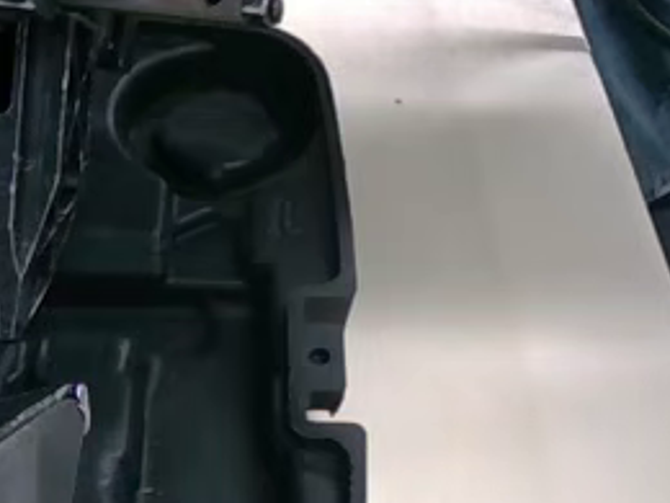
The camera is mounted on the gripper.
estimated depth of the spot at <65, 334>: 25 cm
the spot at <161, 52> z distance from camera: 31 cm
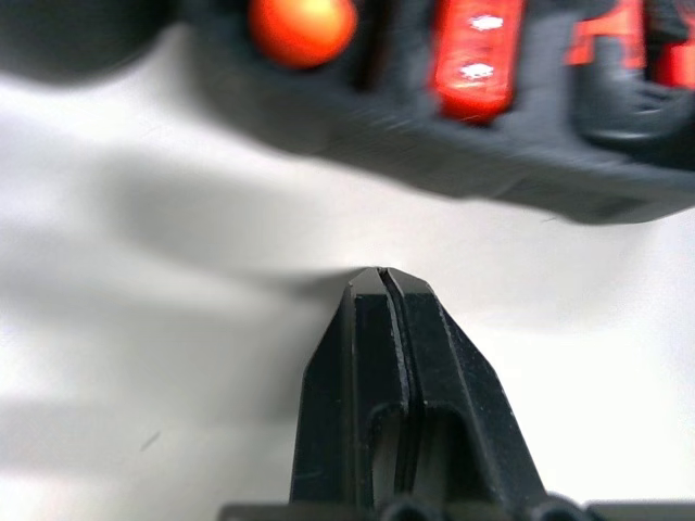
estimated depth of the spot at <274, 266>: 10 cm
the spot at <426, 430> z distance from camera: 6 cm
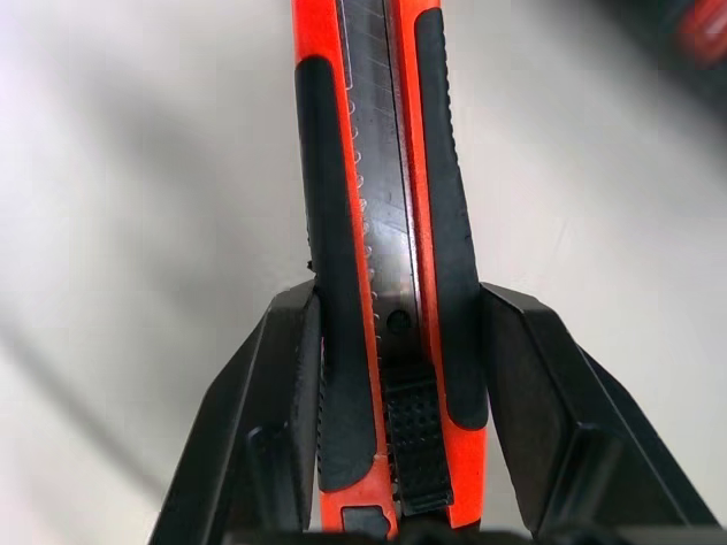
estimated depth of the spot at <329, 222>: 9 cm
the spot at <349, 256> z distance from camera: 9 cm
